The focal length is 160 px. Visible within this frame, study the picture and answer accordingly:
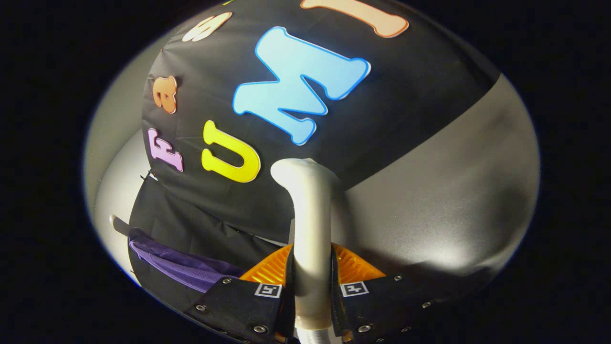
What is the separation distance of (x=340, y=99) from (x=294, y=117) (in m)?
0.15

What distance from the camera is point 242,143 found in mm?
537

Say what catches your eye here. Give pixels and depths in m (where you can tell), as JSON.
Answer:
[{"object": "clothes", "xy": [184, 265]}, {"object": "garment steamer", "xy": [310, 224], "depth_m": 0.124}, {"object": "hanger", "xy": [118, 224]}, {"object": "black cloth wall", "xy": [405, 95], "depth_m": 0.288}]

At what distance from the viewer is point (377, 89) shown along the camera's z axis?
0.30 m

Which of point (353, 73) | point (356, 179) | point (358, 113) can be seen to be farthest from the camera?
point (356, 179)

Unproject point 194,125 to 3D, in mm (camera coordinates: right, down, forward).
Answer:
(-491, -255, 497)

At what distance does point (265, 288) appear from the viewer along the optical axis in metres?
0.06

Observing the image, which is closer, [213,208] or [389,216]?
[389,216]

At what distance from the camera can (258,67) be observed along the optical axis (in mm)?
303

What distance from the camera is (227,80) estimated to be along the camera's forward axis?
337 mm

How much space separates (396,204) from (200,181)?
3.147 ft

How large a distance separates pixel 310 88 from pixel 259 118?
0.20m

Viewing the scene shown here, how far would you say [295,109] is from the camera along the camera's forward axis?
0.41 m

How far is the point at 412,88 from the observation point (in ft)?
0.86

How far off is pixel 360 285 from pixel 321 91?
0.43 meters

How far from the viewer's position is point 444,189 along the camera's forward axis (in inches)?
4.03

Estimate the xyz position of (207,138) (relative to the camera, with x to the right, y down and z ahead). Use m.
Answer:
(-0.437, -0.191, 0.541)

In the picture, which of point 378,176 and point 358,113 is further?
point 358,113
